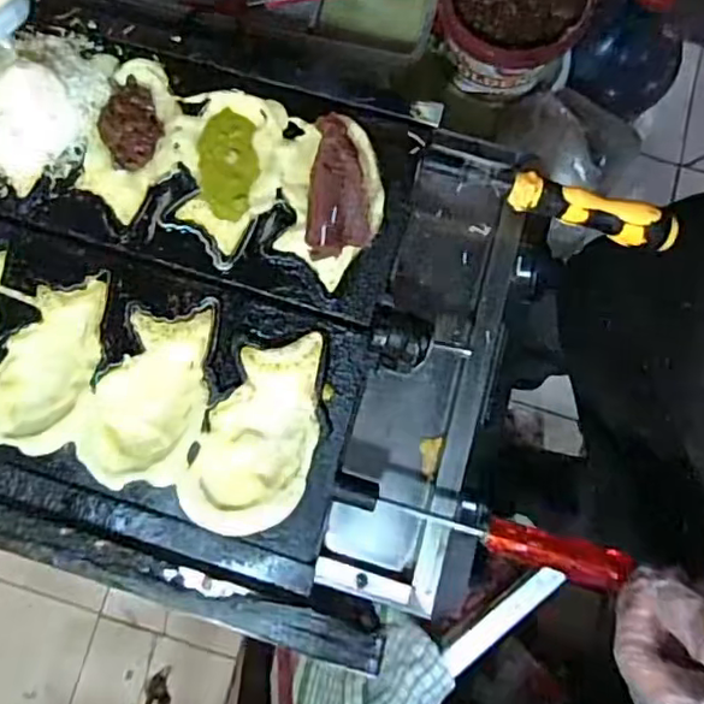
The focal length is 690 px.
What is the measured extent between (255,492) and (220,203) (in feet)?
0.656

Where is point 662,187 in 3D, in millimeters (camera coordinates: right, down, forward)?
(657, -361, 1496)

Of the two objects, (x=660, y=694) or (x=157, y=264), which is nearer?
(x=660, y=694)

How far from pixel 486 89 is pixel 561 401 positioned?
35.44 inches

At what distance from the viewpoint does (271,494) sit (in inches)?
18.66

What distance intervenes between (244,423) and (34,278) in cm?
18.2

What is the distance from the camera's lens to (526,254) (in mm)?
572

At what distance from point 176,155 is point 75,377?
0.567 feet

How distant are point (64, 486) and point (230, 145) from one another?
0.265 metres

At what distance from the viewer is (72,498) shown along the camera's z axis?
1.547ft

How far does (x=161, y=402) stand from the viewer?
0.471 m

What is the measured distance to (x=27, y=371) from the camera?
0.468m

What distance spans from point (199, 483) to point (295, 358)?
104mm

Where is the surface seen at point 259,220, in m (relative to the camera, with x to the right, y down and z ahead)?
(-0.068, -0.097, 0.486)

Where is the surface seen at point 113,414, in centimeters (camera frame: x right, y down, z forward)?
(-16.3, 4.0, 46.7)

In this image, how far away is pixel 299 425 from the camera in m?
0.479

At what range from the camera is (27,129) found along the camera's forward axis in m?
0.445

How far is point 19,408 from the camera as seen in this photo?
46.6cm

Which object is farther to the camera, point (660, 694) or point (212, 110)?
point (212, 110)

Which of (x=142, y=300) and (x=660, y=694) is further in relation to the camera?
(x=142, y=300)

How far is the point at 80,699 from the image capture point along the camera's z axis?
1.367m
